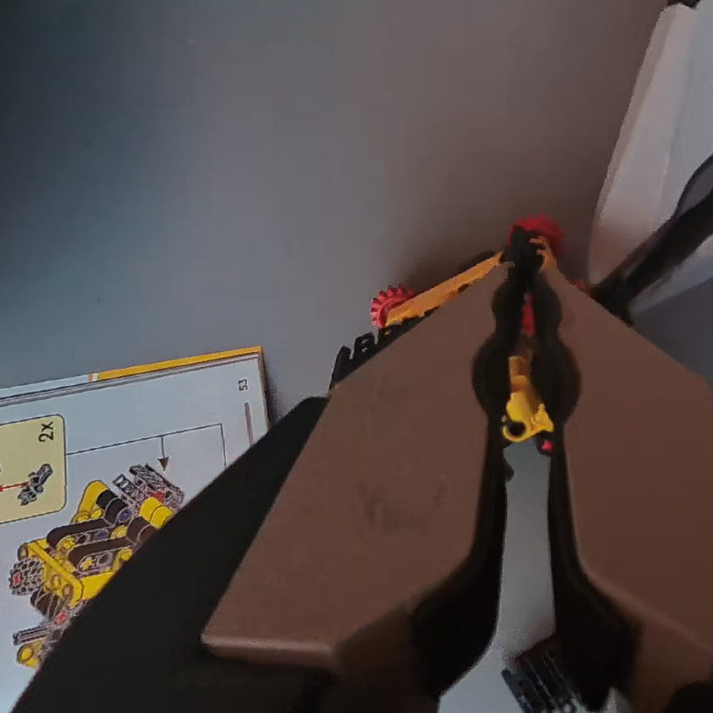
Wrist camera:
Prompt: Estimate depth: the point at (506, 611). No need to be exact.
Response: 22 centimetres

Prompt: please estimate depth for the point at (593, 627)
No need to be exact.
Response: 7 centimetres

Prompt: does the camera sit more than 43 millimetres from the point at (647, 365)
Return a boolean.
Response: true

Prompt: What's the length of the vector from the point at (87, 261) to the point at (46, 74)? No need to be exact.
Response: 6 centimetres

